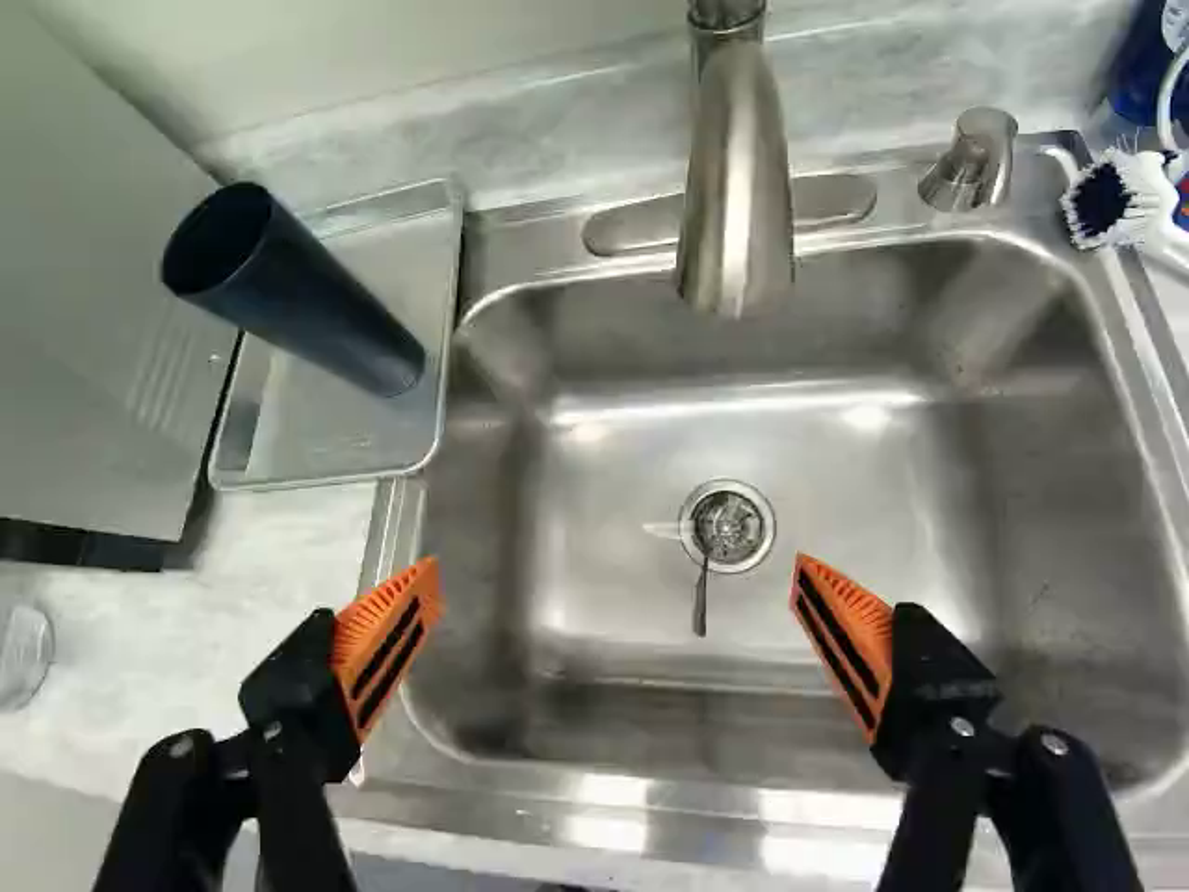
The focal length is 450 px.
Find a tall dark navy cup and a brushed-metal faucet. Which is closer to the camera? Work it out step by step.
Tall dark navy cup: pixel (313, 307), depth: about 30.4 cm
Brushed-metal faucet: pixel (738, 207), depth: about 17.5 cm
Depths: 17.5 < 30.4
Closer: brushed-metal faucet
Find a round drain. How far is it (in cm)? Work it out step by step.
Pixel: (725, 526)
Edge pixels: (679, 526), (773, 526)
Span in pixels = 773 - 679 = 94 px
True span: about 10.7 cm
Distance from the camera = focal length * true span / span in pixels = 450 * 10.7 / 94 = 51.2 cm
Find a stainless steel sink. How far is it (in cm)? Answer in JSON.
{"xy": [892, 484], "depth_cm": 48.8}
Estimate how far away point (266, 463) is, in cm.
42.2
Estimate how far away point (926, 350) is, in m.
0.46
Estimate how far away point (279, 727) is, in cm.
10.2
